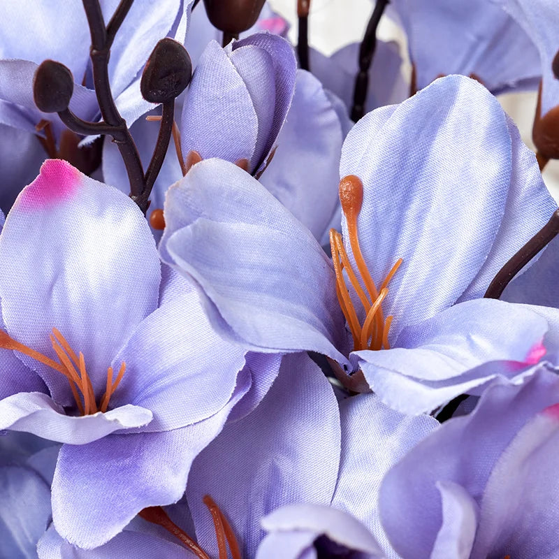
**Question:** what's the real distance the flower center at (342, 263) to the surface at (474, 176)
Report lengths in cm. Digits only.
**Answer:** 2.6

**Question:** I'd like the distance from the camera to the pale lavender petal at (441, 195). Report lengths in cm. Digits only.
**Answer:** 21.8

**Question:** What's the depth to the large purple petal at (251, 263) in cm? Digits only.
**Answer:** 20.2

